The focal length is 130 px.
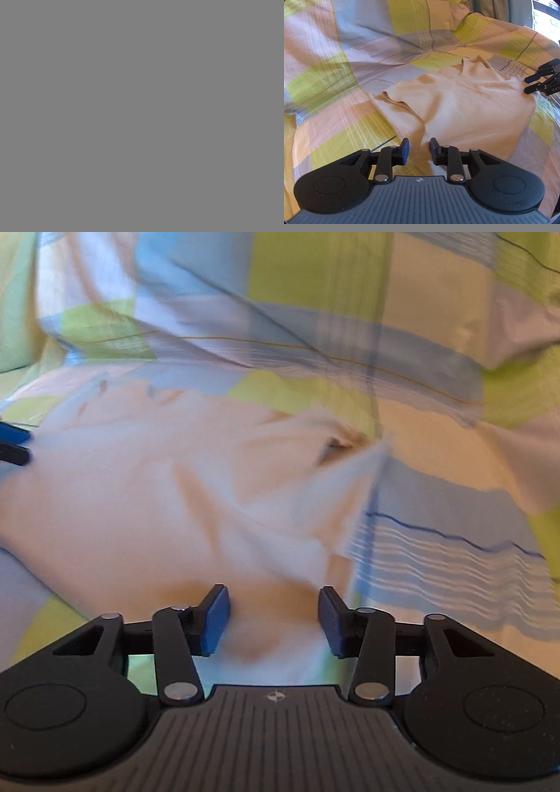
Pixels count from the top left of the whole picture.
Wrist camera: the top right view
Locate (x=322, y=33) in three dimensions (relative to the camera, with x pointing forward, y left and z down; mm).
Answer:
(180, 211, -168)

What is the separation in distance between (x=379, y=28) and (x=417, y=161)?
0.33 metres

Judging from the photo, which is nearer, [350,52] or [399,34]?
[350,52]

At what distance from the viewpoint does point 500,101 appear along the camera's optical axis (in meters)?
0.21

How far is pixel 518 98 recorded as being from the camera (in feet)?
0.73

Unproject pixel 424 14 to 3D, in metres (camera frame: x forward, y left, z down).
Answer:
(0.373, -0.020, -0.348)

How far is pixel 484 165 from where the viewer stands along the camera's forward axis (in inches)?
2.59

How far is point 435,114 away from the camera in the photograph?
20.2 cm

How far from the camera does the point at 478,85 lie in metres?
0.26

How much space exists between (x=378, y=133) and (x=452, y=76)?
0.22 meters

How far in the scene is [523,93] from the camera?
0.24 m

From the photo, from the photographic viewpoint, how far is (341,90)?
11.21 inches

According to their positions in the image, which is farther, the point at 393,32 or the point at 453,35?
the point at 453,35

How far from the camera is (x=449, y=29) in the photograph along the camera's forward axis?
0.49 m

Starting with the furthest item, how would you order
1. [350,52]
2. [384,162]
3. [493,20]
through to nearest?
[493,20]
[350,52]
[384,162]

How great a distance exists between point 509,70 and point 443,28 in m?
0.32

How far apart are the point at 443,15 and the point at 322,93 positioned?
0.53m

